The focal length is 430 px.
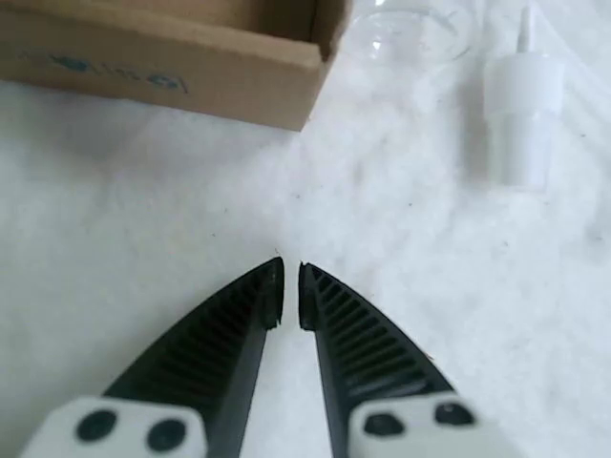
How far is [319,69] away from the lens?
93 millimetres

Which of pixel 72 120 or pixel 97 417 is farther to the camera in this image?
pixel 72 120

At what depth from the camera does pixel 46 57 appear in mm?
111

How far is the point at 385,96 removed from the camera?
150 mm

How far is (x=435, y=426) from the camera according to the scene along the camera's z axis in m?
0.074

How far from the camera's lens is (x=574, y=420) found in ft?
0.501

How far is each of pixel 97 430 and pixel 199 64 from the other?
0.257 ft

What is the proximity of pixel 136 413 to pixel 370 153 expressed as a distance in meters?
0.107

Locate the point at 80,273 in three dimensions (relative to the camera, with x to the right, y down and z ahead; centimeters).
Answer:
(-7.5, 1.4, 13.7)

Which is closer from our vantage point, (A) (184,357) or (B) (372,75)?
(A) (184,357)

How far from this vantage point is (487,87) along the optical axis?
140 mm

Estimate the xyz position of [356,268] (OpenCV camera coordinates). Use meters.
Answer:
(0.014, 0.013, 0.147)

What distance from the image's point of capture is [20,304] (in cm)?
13.5

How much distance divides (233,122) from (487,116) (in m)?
0.084

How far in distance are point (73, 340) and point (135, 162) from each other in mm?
59

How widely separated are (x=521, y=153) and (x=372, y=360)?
0.084 metres

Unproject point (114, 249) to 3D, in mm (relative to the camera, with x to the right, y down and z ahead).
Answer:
(-65, 7, 138)

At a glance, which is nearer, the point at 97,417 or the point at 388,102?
the point at 97,417

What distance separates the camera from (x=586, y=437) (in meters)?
0.153

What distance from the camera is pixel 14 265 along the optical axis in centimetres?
13.5

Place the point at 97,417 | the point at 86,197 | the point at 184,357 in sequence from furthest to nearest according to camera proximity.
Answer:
the point at 86,197 > the point at 184,357 > the point at 97,417

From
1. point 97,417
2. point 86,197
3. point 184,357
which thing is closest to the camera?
point 97,417

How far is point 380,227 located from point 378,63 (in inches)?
2.24
